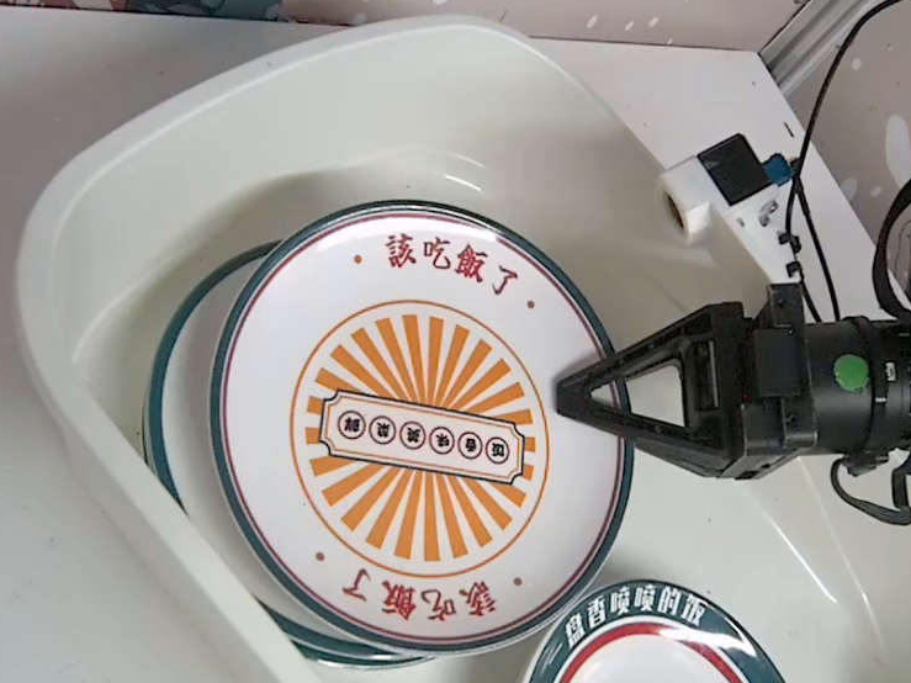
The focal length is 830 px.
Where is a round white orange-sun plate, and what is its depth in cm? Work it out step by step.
Position in the image: (425, 502)
Edge pixels: (372, 205), (463, 651)
Span in the image = √((463 − 372)² + (651 − 205)²) = 455 px
Real span ≈ 18.5 cm
Depth = focal length × real span ÷ span in the image = 830 × 18.5 ÷ 455 = 33.7 cm
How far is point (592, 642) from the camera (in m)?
0.382
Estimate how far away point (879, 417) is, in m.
0.352
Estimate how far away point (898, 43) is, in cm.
80.1
